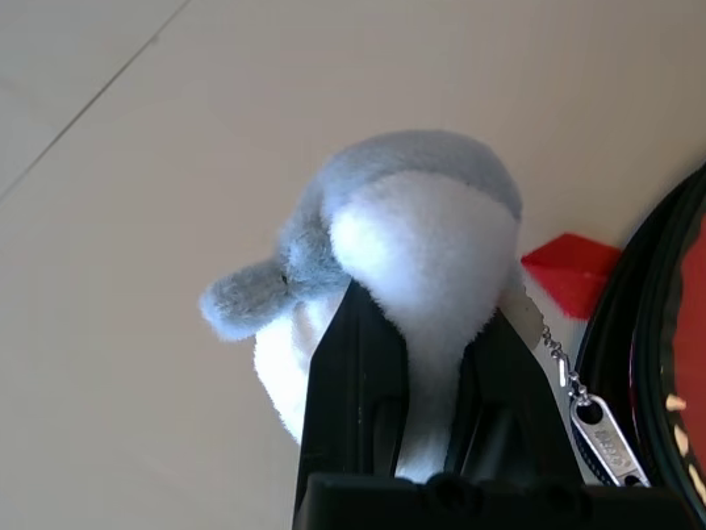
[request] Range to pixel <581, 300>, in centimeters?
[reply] Roughly 16.6 cm from the viewpoint.
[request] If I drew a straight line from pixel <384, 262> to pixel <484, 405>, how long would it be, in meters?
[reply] That's roughly 0.032 m.
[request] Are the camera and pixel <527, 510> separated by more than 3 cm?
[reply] Yes
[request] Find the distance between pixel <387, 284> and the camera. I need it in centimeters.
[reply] About 9.9 cm.
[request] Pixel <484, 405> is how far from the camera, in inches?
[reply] 3.2 in or so.
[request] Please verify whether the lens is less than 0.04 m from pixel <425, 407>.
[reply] No
